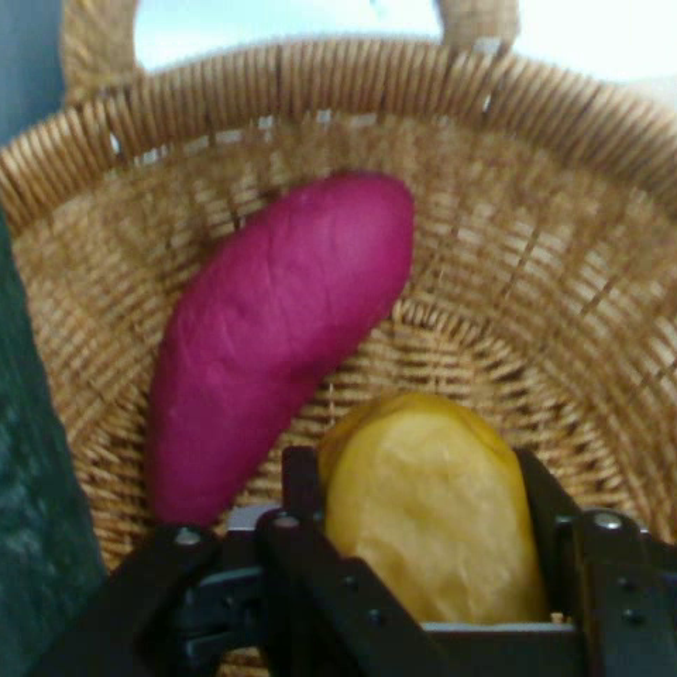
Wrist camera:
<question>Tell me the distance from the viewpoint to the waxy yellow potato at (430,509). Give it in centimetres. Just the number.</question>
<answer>14.9</answer>
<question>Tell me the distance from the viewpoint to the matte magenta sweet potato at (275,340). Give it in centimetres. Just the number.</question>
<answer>22.0</answer>
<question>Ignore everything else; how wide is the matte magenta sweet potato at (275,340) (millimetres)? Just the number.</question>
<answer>45</answer>
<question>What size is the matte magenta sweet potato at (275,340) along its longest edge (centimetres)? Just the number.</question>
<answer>10.6</answer>
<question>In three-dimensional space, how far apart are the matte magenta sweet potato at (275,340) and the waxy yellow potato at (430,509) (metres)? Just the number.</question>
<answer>0.081</answer>
